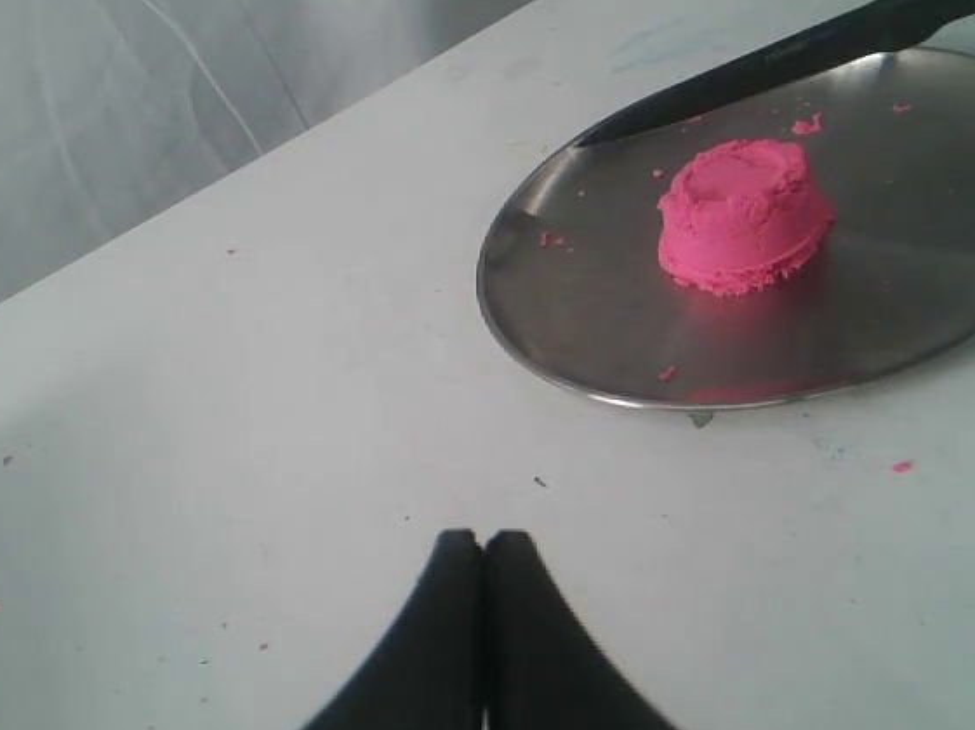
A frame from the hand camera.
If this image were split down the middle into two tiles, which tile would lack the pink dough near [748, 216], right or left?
left

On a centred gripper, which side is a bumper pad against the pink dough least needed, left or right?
left

